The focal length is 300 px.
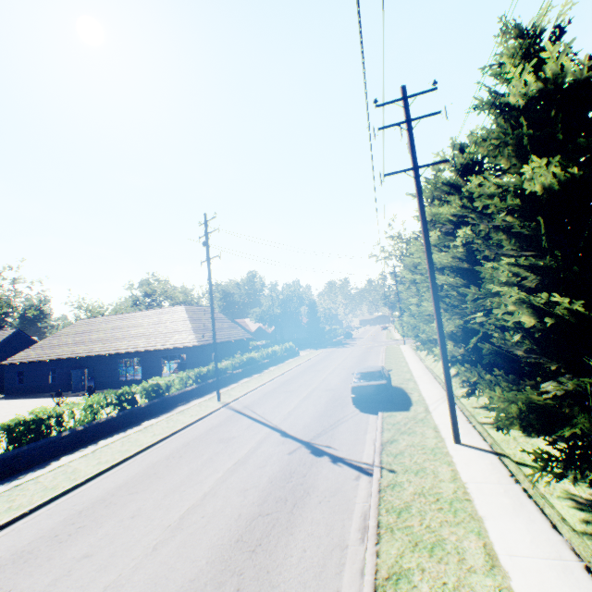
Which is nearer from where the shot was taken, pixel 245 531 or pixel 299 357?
pixel 245 531

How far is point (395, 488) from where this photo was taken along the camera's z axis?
703cm

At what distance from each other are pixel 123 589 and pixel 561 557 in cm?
723

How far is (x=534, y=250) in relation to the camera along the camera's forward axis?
6.54 meters

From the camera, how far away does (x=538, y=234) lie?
20.3 feet

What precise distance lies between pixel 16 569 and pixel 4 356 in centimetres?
4642

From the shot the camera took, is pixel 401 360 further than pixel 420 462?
Yes

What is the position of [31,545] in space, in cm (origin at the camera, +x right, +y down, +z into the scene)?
(-581, 549, 652)

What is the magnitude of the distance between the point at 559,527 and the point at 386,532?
9.97 feet

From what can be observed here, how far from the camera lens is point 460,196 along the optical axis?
11578 mm

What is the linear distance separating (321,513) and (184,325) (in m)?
25.4

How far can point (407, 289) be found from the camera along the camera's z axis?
33.6 metres

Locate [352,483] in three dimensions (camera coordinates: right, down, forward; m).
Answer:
(1.48, 4.86, 7.68)

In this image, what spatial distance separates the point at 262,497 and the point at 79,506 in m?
5.02

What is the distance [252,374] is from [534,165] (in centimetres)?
2623

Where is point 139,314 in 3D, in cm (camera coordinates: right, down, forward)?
(-1786, 216, 3372)

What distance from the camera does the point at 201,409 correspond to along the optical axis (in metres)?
16.7

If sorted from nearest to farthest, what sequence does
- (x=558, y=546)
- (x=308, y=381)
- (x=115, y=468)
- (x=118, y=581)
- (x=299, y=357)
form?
(x=558, y=546) < (x=118, y=581) < (x=115, y=468) < (x=308, y=381) < (x=299, y=357)

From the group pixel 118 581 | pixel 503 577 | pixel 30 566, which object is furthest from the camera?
pixel 30 566

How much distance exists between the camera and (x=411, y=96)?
1012cm

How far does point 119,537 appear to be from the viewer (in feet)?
21.1

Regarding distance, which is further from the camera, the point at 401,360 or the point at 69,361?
the point at 69,361

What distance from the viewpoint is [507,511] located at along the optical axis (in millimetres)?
5887
